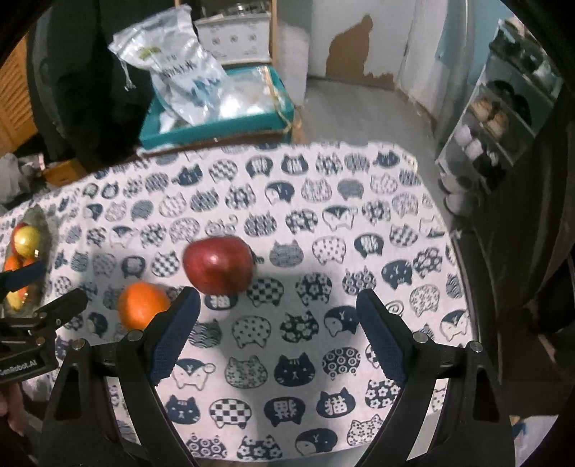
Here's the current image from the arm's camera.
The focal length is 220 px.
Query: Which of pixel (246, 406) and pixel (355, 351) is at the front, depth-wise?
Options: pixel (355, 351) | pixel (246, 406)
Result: pixel (246, 406)
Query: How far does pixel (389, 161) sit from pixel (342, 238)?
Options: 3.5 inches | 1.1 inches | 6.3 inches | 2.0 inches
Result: 6.3 inches
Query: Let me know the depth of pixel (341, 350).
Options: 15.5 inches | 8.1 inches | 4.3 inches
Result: 8.1 inches
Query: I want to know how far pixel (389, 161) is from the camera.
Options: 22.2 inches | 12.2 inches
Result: 12.2 inches
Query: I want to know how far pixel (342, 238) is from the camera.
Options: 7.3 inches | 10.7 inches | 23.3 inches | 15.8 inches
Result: 10.7 inches
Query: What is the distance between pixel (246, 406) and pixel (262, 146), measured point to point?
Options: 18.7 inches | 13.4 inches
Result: 13.4 inches
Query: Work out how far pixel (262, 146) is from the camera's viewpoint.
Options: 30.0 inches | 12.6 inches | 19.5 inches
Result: 12.6 inches
